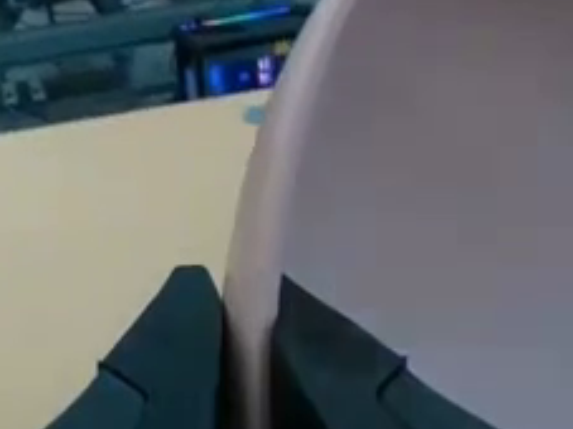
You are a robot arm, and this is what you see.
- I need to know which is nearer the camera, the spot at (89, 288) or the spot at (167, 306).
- the spot at (167, 306)
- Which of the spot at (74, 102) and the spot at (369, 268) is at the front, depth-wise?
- the spot at (369, 268)
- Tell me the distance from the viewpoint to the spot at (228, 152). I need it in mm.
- 1091 millimetres
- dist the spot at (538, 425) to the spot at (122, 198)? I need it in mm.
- 856 millimetres
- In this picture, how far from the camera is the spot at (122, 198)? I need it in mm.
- 981 millimetres
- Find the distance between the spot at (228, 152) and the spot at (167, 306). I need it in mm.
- 1008 millimetres
